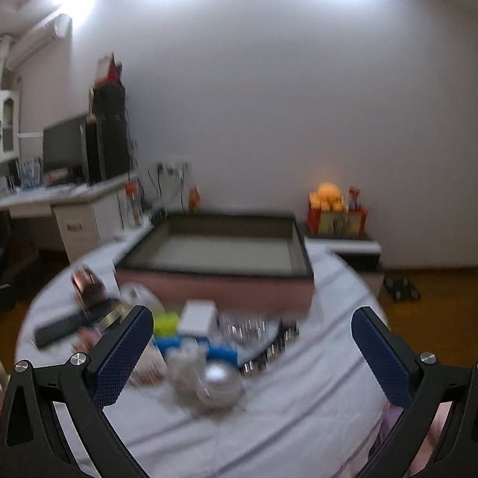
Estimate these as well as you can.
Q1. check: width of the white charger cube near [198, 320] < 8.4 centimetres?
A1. yes

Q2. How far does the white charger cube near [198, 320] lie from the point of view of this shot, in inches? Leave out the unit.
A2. 10.4

